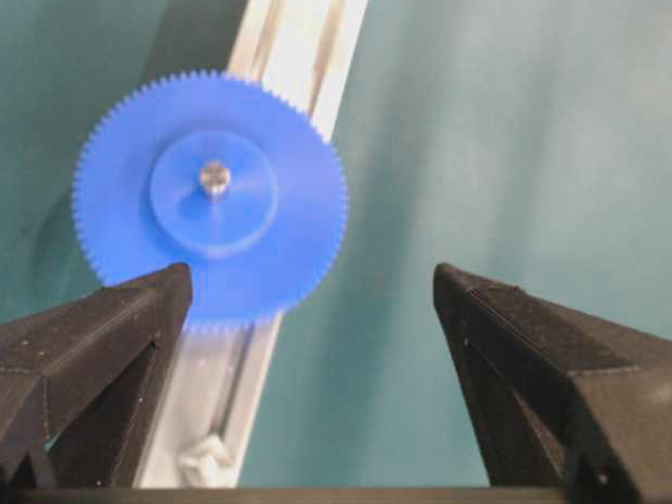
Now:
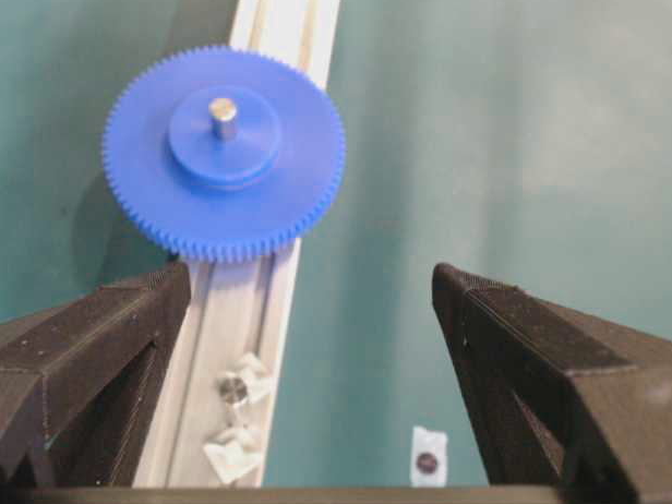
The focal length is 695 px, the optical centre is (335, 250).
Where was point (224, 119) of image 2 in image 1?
[214, 189]
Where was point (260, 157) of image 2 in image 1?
[250, 225]
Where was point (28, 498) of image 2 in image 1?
on the gripper
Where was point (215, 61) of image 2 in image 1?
[212, 93]
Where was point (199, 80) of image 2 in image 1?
[190, 115]
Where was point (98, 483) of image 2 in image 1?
on the gripper
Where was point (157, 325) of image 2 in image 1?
on the gripper
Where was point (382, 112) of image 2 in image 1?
[391, 142]
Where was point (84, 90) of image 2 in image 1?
[59, 80]
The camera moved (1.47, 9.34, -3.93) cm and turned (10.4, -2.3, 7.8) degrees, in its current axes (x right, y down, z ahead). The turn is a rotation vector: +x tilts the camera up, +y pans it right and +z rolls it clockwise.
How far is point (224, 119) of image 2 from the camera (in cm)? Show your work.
In image 1: (214, 189)
Lens distortion: small
Corrected for the turn = (214, 189) rotated by (-10.4, 2.3, -7.8) degrees = (244, 330)
Parallax in y = 330 − 119 = 211 px
Pixels from centre = 330 − 250 = 80 px
Depth = (focal length × move down − pixels from centre × move ahead) / parallax = (695 × 9.34 − 80 × (-3.93)) / 211 = (6491.3 − (-314.4)) / 211 = 6805.7 / 211 = 32.3 cm
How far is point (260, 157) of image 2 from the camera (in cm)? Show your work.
In image 1: (250, 225)
Lens distortion: small
Corrected for the turn = (250, 225) rotated by (-10.4, 2.3, -7.8) degrees = (283, 361)
Parallax in y = 361 − 157 = 204 px
Pixels from centre = 361 − 250 = 111 px
Depth = (focal length × move down − pixels from centre × move ahead) / parallax = (695 × 9.34 − 111 × (-3.93)) / 204 = (6491.3 − (-436.23)) / 204 = 6927.53 / 204 = 34.0 cm
